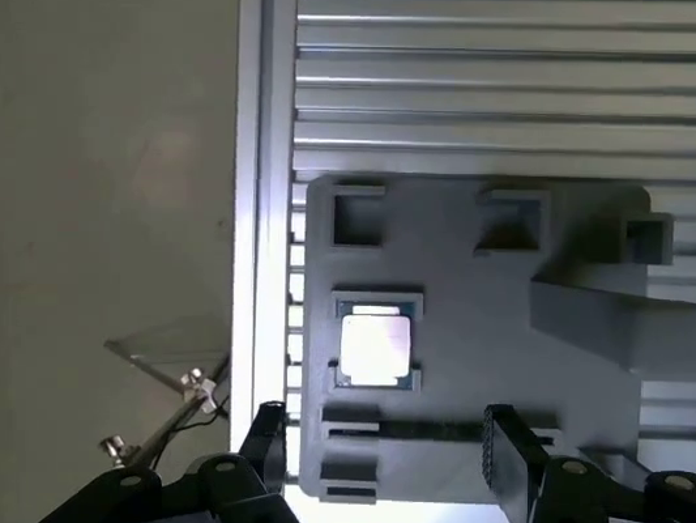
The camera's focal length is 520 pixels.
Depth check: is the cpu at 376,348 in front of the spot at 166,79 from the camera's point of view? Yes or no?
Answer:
yes
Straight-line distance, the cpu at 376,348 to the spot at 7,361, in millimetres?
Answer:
~1211 millimetres
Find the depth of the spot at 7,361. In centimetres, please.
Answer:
117.5 centimetres from the camera.
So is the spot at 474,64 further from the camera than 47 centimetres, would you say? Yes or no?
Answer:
no
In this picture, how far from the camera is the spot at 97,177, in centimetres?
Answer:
Depth: 117.3 centimetres.
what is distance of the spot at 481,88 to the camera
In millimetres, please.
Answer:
Its depth is about 327 millimetres.
